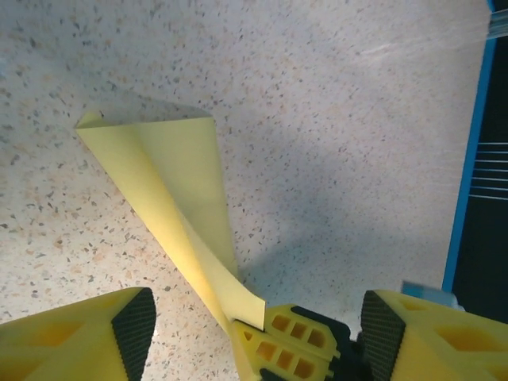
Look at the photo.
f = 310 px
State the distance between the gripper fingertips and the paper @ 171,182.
about 111 mm

